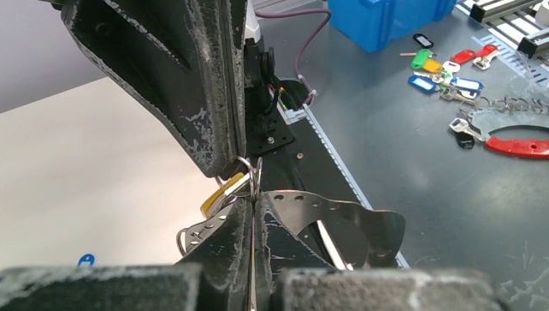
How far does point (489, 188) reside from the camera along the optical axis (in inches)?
19.49

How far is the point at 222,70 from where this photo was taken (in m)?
0.12

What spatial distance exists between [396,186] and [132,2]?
45.3cm

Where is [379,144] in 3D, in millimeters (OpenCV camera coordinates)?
(157, -17, 562)

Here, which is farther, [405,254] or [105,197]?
[105,197]

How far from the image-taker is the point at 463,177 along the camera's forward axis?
1.671 ft

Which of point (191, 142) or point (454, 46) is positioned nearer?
point (191, 142)

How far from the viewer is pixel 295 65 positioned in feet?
2.29

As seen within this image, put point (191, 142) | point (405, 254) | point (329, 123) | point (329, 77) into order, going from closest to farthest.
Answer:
1. point (191, 142)
2. point (405, 254)
3. point (329, 123)
4. point (329, 77)

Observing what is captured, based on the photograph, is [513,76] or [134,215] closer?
[134,215]

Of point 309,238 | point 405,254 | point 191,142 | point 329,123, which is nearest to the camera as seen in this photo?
point 191,142

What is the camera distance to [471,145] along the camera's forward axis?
53.7 centimetres

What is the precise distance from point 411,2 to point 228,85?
625mm

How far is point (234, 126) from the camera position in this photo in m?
0.13

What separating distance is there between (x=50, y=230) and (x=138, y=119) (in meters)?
0.24

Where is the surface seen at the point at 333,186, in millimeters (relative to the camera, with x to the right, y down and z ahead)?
(82, 44, 525)

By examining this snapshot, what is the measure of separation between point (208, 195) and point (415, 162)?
1.001 feet

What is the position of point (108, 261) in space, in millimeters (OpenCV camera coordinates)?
(-233, 148, 500)

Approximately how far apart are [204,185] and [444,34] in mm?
518

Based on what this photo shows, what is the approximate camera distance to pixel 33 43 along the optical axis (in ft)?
2.35

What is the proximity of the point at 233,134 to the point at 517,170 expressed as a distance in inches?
20.11

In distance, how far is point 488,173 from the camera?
0.51m

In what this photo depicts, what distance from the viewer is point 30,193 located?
0.59 metres
